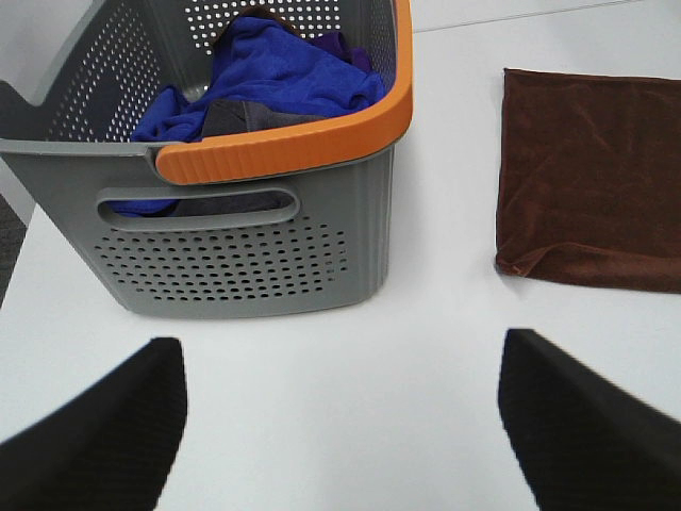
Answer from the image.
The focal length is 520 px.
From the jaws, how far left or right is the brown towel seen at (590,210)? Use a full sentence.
The horizontal offset in the image from the tool tip to the brown towel seen at (590,210) is 0.230m right.
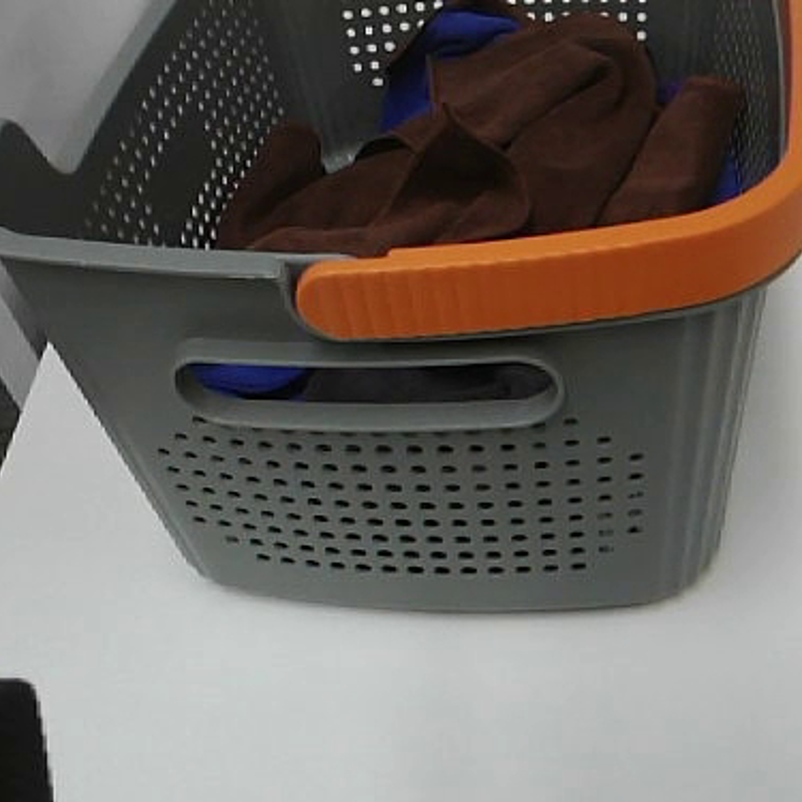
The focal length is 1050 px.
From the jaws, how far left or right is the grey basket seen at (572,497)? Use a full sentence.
The horizontal offset in the image from the tool tip to the grey basket seen at (572,497) is 0.043m right.
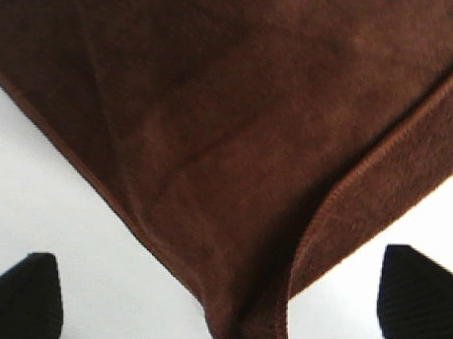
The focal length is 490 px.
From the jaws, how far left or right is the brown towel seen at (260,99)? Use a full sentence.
The horizontal offset in the image from the tool tip to the brown towel seen at (260,99) is 0.020m right.
